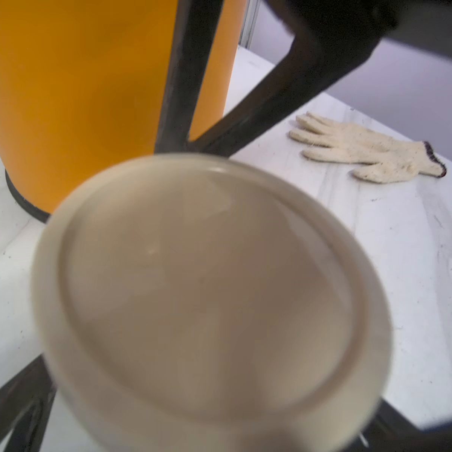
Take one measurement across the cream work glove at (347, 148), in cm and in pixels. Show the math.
Real span ≈ 22.9 cm
Edges: (288, 133), (445, 173)
Span in pixels = √((445 − 288)² + (173 − 133)²) = 162 px
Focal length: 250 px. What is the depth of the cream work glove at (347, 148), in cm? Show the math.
Depth = focal length × real span / span in pixels = 250 × 22.9 / 162 = 35.3 cm
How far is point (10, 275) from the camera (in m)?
0.200
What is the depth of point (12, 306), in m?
0.186
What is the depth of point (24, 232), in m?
0.226
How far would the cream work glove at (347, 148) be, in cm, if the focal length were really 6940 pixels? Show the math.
Depth = focal length × real span / span in pixels = 6940 × 22.9 / 162 = 981.0 cm
